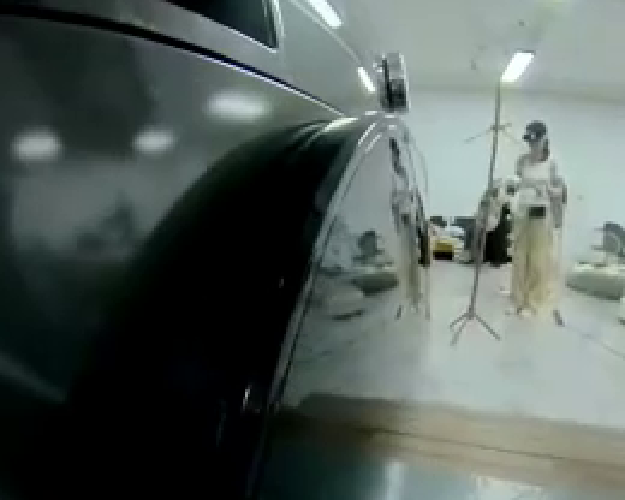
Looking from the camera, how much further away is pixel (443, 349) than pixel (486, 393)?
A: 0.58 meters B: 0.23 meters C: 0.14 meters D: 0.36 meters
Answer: A
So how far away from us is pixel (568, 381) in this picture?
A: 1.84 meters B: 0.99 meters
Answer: A
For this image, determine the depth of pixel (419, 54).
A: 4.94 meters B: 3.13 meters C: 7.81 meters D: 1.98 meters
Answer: A
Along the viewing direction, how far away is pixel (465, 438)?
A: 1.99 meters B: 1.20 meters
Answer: B
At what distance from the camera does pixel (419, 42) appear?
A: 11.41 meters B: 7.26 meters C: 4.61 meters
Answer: C
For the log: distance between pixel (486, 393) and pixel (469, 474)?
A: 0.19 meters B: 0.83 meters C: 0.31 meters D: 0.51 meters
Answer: B
